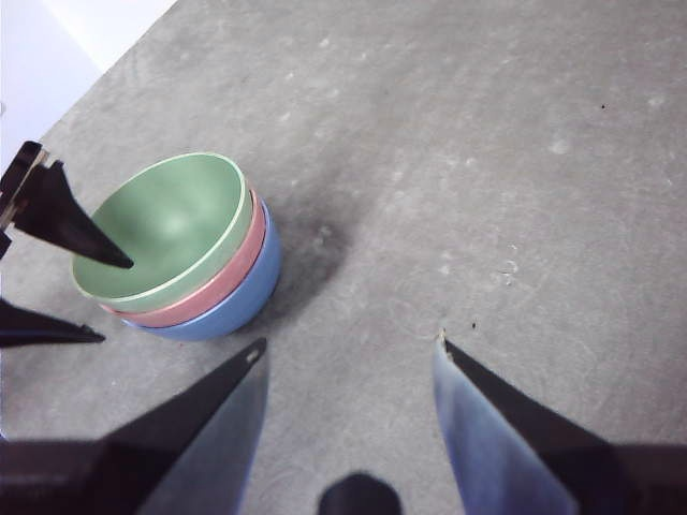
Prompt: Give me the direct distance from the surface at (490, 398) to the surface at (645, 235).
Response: Approximately 320 mm.

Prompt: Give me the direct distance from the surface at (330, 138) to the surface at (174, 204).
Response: Approximately 187 mm.

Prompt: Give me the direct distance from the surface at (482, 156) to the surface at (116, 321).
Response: Approximately 391 mm.

